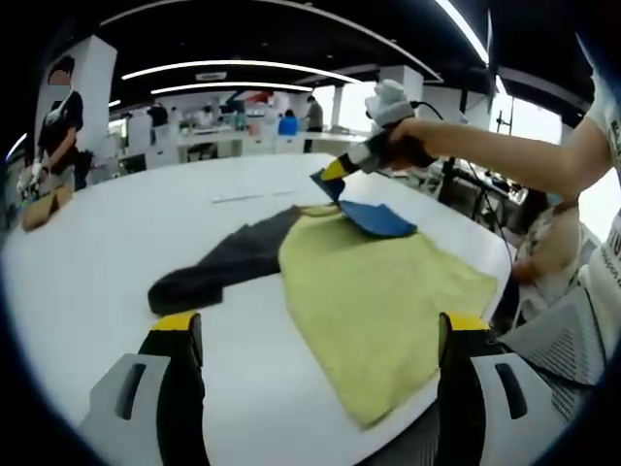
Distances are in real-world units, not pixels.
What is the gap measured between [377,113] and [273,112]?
8.378 ft

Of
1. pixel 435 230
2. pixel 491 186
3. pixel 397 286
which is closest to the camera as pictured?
pixel 397 286

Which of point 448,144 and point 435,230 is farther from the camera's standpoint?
point 435,230

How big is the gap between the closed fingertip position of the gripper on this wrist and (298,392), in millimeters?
102

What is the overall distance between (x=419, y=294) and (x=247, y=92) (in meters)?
6.821

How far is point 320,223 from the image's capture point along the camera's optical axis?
0.427 metres

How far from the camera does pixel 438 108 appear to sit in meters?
3.746

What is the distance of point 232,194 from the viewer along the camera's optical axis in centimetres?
53.2

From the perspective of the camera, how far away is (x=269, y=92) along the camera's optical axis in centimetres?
528.9

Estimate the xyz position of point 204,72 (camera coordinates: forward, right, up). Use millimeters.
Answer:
(3964, -3334, 4549)

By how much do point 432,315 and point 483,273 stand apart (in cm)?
20.6

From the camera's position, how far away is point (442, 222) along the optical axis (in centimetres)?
52.3

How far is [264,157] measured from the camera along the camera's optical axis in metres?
1.015

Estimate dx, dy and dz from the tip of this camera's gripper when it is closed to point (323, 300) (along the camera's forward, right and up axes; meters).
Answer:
(0.125, 0.008, -0.039)

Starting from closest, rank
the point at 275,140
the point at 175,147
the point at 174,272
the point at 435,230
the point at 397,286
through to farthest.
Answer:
1. the point at 174,272
2. the point at 397,286
3. the point at 435,230
4. the point at 175,147
5. the point at 275,140

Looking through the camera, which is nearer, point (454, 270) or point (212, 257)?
point (212, 257)

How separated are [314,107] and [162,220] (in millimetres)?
4818

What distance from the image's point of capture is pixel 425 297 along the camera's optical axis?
0.866 feet

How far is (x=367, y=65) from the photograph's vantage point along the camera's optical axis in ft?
12.512

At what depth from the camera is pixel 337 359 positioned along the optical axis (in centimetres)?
17.9

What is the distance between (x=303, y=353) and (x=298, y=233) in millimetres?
235

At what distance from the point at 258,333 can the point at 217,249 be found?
6.76 inches

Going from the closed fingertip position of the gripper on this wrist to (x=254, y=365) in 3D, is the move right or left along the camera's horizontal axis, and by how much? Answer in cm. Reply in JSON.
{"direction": "left", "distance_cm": 6.1}

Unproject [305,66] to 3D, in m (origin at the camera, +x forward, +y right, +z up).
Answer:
(4.271, -0.376, 4.372)

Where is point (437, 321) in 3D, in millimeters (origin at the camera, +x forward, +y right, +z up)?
(223, 158, -124)

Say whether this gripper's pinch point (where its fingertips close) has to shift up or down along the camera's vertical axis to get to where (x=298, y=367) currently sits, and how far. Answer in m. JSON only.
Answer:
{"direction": "down", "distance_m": 0.085}

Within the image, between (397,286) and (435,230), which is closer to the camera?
(397,286)
